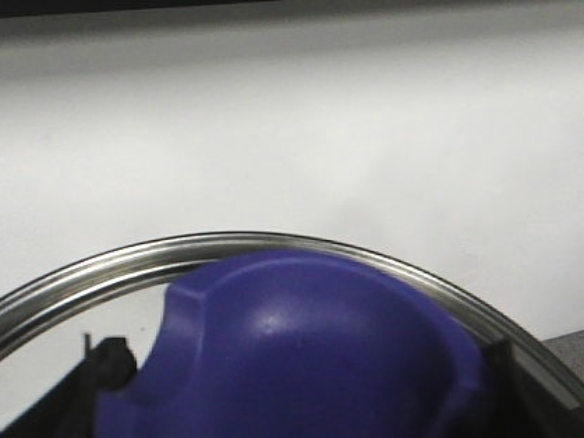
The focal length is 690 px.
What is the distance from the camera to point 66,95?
0.334 meters

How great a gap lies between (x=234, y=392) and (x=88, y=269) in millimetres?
78

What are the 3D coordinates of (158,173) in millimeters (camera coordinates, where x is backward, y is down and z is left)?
(-372, -25, 72)

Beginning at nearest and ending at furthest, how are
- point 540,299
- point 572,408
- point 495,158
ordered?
point 572,408 → point 495,158 → point 540,299

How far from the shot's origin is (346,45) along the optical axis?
0.373 metres

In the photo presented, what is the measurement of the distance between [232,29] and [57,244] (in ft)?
0.483

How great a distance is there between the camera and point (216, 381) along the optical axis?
0.109 meters

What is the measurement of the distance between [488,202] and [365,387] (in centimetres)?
37.6

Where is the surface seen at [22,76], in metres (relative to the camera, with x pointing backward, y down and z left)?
(-0.323, -0.067, 0.126)

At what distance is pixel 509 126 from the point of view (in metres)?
0.441

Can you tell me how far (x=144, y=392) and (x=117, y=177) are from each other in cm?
27.6

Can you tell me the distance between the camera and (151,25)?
33.2 centimetres

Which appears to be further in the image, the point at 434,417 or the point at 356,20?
the point at 356,20

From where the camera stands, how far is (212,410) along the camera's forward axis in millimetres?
106

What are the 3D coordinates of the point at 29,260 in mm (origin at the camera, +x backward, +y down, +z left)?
(-371, 22, 139)

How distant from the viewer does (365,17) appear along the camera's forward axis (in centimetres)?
36.9

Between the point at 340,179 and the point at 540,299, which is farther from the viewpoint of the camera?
the point at 540,299

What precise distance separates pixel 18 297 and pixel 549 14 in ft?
1.175

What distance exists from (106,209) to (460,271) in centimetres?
25.4

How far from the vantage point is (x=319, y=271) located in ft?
0.396

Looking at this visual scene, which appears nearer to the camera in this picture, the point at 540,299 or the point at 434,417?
the point at 434,417

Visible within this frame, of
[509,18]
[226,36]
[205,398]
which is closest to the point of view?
[205,398]

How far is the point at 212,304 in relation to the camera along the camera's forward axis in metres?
0.113
